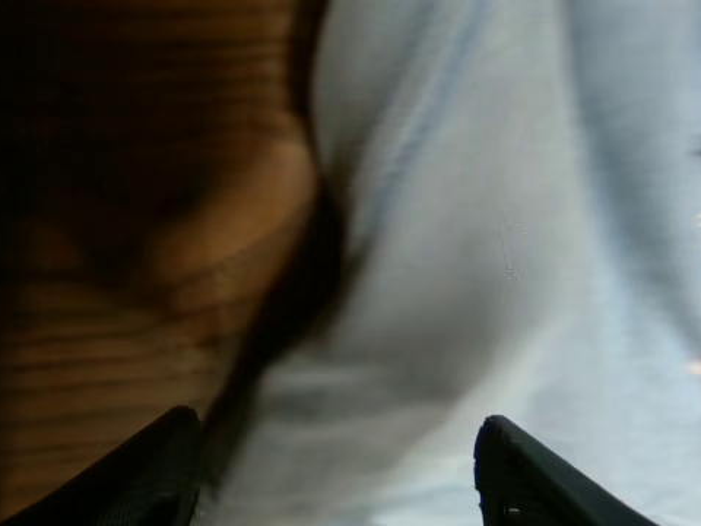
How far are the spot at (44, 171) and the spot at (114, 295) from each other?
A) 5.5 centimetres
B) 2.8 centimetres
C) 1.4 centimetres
B) 2.8 centimetres
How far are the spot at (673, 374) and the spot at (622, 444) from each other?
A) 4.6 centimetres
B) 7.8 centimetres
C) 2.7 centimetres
C) 2.7 centimetres
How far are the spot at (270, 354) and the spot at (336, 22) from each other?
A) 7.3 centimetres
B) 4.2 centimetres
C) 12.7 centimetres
A) 7.3 centimetres
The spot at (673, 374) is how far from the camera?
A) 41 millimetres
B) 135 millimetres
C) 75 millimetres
B) 135 millimetres
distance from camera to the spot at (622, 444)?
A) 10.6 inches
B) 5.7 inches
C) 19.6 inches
B) 5.7 inches
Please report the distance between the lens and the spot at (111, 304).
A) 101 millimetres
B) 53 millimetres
A) 101 millimetres
